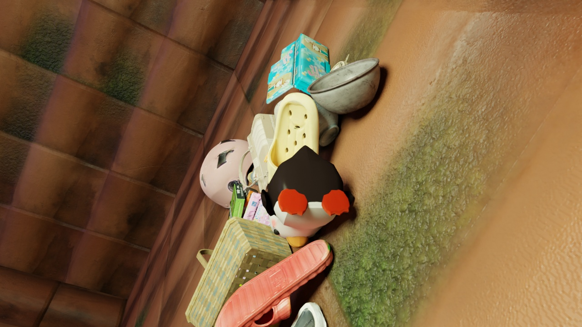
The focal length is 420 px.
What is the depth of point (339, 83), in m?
0.768
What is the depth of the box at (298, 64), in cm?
108.1
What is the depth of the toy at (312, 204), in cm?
76.4
